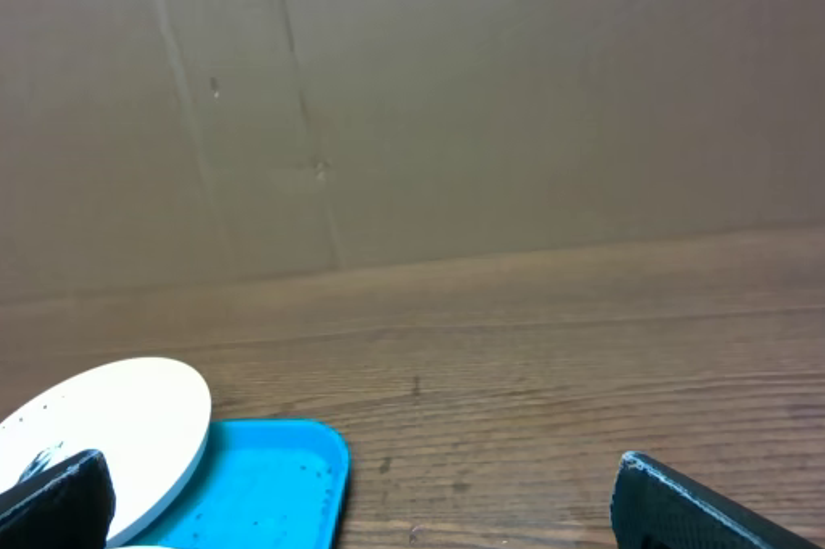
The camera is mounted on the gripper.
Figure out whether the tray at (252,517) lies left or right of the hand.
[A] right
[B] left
B
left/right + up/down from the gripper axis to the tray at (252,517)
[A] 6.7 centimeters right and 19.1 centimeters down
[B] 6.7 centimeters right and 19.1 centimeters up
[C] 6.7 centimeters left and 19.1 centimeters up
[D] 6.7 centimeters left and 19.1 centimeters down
D
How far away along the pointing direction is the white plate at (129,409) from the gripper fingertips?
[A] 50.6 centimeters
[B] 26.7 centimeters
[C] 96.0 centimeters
B
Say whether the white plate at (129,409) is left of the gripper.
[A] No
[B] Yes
B
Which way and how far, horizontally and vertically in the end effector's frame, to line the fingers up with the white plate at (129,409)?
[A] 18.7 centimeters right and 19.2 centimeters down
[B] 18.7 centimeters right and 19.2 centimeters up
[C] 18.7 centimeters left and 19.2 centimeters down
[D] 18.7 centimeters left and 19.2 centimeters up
C
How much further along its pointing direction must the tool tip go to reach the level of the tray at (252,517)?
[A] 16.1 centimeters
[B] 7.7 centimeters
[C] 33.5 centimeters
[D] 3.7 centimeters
A
